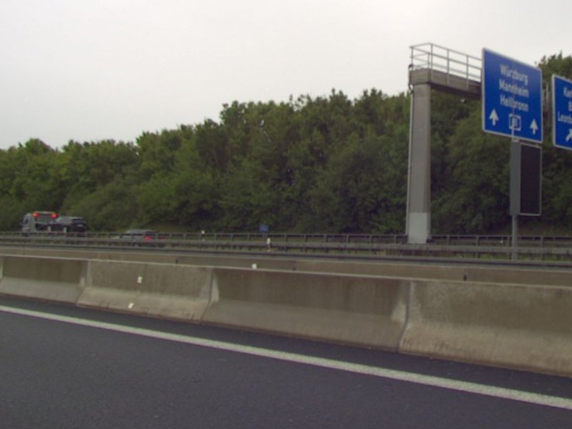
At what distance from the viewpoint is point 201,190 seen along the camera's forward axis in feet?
227

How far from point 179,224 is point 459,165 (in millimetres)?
32812

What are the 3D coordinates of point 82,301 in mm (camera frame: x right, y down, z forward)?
(-3482, 1465, 12727)

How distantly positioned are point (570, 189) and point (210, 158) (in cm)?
3931

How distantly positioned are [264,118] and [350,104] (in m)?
9.25

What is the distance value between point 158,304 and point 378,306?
428 cm

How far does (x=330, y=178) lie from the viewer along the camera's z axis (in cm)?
5792

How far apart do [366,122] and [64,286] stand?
165 feet

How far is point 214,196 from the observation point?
68.4 m

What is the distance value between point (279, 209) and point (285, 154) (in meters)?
6.52

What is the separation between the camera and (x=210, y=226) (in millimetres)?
68435

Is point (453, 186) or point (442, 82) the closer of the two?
point (442, 82)

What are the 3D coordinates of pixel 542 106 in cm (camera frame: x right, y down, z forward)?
(1231, -500, 3385)

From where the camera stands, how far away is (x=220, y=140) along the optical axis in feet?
245

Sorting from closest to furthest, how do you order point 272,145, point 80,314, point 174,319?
point 174,319 < point 80,314 < point 272,145

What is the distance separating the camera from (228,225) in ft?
217

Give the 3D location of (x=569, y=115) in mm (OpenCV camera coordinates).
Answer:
(14532, -4937, 36110)

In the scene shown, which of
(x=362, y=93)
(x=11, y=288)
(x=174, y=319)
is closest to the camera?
(x=174, y=319)

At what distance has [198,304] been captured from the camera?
10.7 metres

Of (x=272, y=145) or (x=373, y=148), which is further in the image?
(x=272, y=145)

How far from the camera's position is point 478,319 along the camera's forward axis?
24.3 feet

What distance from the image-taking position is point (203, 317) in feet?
34.1

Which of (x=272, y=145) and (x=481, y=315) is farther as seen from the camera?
(x=272, y=145)
